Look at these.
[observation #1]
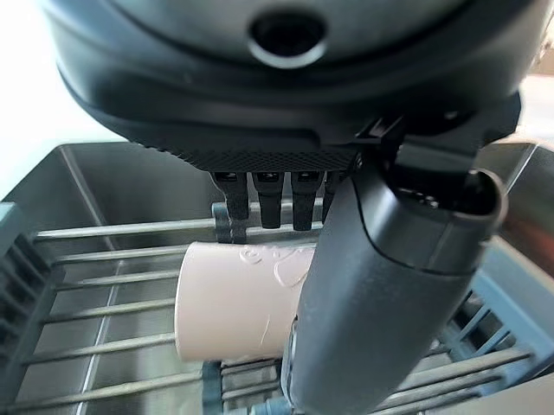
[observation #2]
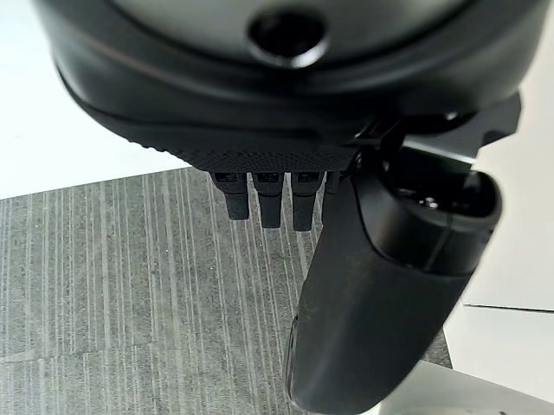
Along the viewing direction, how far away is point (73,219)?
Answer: 24.2 in
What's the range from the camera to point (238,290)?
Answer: 21.8 in
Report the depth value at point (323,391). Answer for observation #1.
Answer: 3.5 in
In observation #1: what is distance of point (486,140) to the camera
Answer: 2.5 in
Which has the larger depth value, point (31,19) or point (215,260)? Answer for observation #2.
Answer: point (215,260)
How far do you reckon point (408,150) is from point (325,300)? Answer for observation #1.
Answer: 1.9 in
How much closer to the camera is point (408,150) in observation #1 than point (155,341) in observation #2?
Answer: 19.2 in
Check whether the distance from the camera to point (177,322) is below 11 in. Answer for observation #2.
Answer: no
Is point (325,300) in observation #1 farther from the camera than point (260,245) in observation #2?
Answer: no
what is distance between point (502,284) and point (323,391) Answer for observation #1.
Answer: 6.4 in
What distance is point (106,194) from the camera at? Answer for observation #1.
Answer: 13.3 in
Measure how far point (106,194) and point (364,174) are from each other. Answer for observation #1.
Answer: 14.7 in
